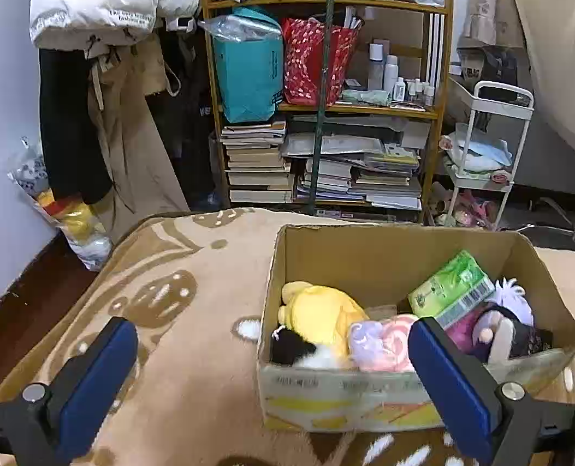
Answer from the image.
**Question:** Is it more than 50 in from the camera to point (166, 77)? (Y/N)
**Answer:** N.

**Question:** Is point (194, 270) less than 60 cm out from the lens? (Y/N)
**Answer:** Y.

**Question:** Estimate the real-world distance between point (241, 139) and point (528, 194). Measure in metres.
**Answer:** 1.253

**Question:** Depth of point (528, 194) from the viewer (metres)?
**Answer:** 1.227

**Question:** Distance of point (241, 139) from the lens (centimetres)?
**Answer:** 97.2

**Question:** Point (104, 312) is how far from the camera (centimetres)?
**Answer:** 36.8

